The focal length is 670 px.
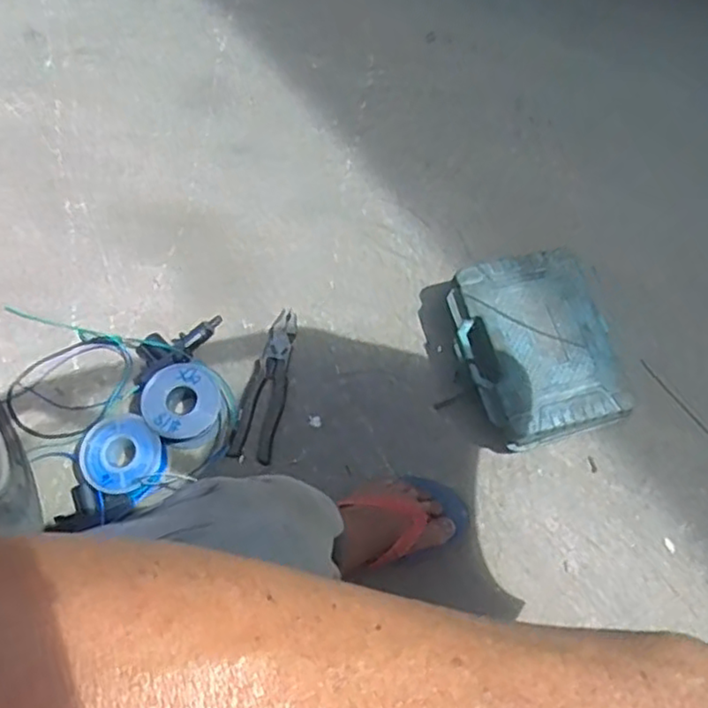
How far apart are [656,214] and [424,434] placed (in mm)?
485

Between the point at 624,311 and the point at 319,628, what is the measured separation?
87.6 centimetres

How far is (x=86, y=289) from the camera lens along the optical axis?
3.181 feet

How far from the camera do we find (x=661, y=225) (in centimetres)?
98.8

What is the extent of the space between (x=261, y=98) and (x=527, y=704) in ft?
3.558

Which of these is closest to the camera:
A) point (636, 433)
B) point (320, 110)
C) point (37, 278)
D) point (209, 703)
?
point (209, 703)

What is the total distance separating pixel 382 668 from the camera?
0.490ft

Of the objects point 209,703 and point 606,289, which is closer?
point 209,703

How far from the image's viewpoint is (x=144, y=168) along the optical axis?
103.8 cm

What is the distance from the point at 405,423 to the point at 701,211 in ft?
1.789

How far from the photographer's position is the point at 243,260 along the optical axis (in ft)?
3.196

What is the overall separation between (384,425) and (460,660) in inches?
29.21

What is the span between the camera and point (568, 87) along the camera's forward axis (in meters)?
1.064

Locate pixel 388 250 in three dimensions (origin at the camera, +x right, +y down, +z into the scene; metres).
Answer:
(0.051, -0.151, 0.982)

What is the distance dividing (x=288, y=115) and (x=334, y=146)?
10.3 cm

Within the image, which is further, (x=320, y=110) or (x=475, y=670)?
(x=320, y=110)

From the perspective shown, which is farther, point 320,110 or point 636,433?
point 320,110

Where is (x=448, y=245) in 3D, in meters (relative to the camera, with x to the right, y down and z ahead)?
(0.138, -0.159, 0.992)

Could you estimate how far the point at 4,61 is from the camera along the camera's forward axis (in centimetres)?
113.2

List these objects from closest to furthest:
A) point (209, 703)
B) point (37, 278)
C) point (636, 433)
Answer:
point (209, 703) → point (636, 433) → point (37, 278)

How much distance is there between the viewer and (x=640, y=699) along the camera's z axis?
147 millimetres

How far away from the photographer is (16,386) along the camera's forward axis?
0.906 metres

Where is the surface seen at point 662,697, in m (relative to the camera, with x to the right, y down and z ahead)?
(0.067, 0.075, 0.147)
